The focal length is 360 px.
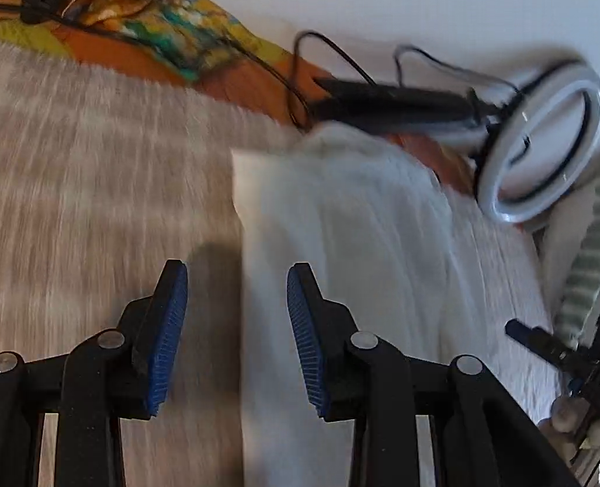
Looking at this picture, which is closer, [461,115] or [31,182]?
[31,182]

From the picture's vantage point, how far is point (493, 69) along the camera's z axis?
28.9cm

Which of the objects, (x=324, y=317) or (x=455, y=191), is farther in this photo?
(x=455, y=191)

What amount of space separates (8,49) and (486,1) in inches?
12.64

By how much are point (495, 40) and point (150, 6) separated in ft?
0.954

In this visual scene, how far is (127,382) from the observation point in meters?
0.067

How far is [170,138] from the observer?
0.458 feet

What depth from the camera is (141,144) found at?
0.128 m

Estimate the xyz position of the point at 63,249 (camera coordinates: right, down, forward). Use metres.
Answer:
(-0.072, 0.004, 0.094)

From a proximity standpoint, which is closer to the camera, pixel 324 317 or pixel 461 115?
pixel 324 317

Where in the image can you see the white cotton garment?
[350,256]

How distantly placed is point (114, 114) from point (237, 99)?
0.243ft

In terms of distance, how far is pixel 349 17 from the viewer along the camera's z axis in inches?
8.79

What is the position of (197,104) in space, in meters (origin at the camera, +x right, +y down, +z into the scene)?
(-0.048, -0.066, 0.156)

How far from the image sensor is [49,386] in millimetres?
60

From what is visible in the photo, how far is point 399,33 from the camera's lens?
0.794ft

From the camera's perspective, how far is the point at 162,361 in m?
0.076

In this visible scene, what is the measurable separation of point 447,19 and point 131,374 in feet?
1.002
